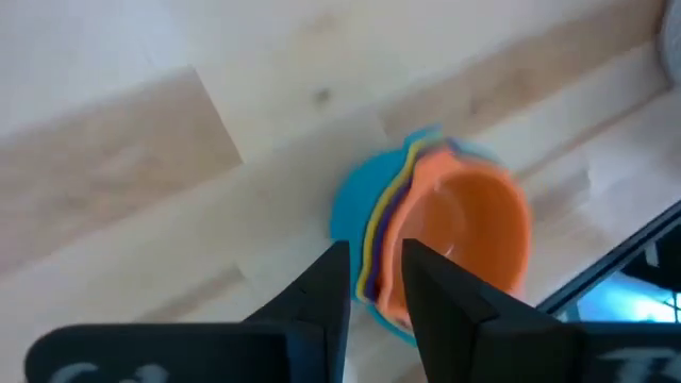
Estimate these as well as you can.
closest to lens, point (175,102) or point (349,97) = point (175,102)
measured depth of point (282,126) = 16.4 centimeters
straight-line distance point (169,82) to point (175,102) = 0.8 centimeters
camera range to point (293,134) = 16.6 centimeters
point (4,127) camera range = 12.8 centimeters
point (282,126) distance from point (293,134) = 0.6 centimeters
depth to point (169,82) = 14.4 centimeters
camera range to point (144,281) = 15.6 centimeters
